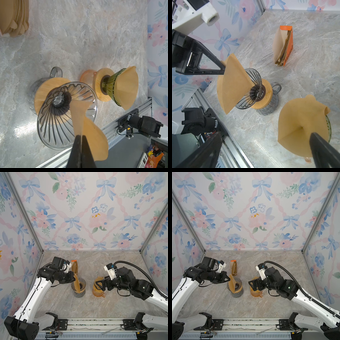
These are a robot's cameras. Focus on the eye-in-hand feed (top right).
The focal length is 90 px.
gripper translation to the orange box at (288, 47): Right: 10 cm, up: 3 cm, forward: 36 cm
